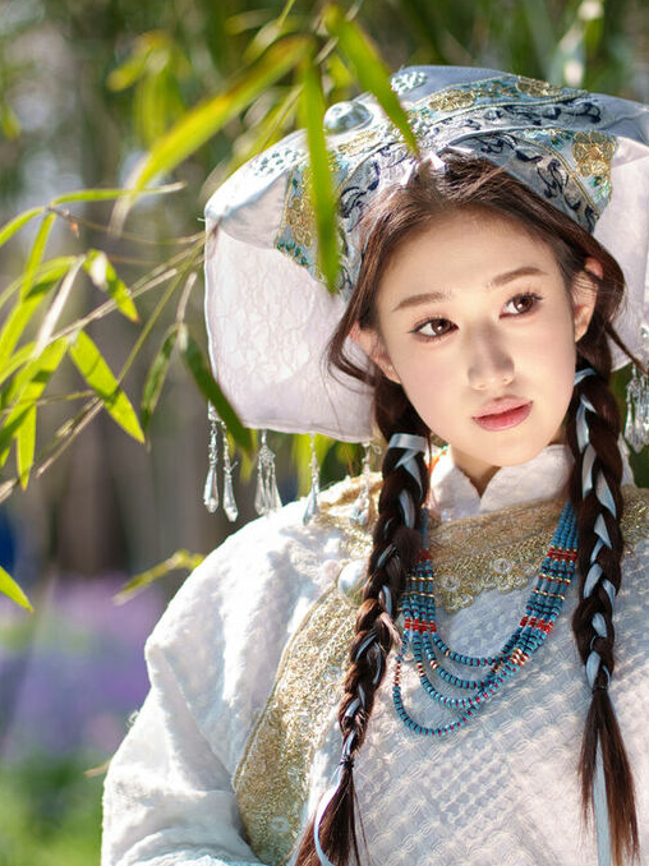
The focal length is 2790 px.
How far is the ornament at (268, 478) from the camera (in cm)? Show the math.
Edge pixels: (258, 433), (270, 514)
Physical size ~ 5.7 cm
Size in the image = sqrt((270 - 258)**2 + (514 - 433)**2) = 82 px
Distance = focal length * physical size / size in the image = 2790 * 5.7 / 82 = 193.9 cm
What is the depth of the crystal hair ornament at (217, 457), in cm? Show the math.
Edge pixels: (211, 405), (224, 513)
Physical size ~ 7.6 cm
Size in the image = sqrt((224 - 211)**2 + (513 - 405)**2) = 109 px
Distance = focal length * physical size / size in the image = 2790 * 7.6 / 109 = 194.5 cm
